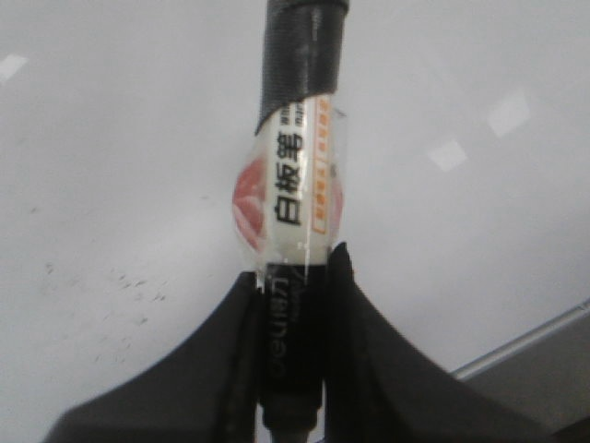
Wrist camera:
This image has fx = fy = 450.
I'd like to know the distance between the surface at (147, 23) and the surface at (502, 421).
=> About 20.2 cm apart.
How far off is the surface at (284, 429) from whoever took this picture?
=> 11.1 cm, roughly.
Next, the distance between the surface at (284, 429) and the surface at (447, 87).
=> Around 19.8 cm, point to point.
